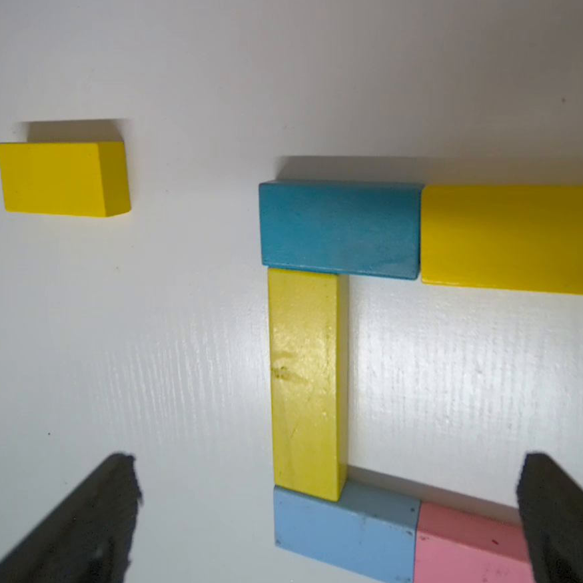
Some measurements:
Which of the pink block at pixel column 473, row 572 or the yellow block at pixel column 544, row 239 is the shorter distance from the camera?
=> The yellow block.
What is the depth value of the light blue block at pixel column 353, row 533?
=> 178 millimeters.
